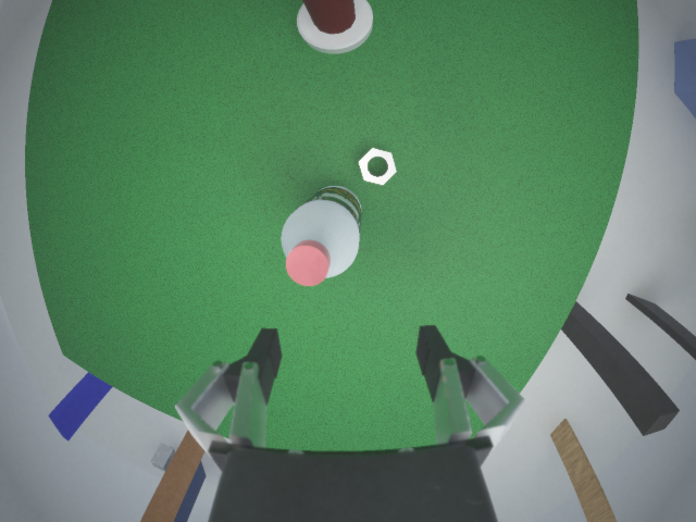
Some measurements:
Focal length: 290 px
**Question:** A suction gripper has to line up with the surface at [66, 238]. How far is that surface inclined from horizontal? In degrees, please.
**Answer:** 0 degrees

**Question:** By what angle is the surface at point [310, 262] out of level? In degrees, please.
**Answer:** 0 degrees

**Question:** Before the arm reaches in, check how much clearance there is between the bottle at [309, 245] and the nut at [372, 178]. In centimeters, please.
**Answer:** 2.3 cm

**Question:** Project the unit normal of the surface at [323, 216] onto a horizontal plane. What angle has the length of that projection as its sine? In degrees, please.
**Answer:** 60 degrees

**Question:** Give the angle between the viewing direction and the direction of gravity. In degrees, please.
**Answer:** 22 degrees

